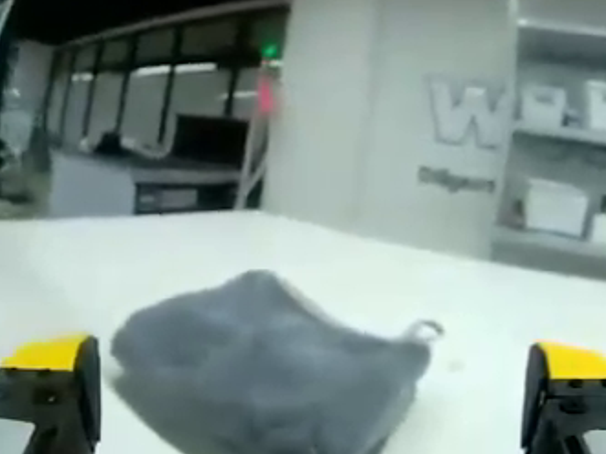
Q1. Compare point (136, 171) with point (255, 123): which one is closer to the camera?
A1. point (136, 171)

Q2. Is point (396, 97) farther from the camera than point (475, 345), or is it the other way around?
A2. point (396, 97)

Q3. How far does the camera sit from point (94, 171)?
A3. roughly 7ft

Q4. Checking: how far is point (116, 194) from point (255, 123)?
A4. roughly 4ft

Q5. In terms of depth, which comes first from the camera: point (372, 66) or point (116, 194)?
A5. point (116, 194)

